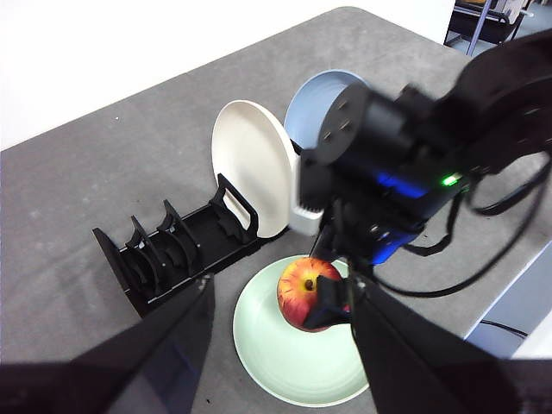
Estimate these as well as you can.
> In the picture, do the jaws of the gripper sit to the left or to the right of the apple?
left
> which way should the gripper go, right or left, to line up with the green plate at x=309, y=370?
right
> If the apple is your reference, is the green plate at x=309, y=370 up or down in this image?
down
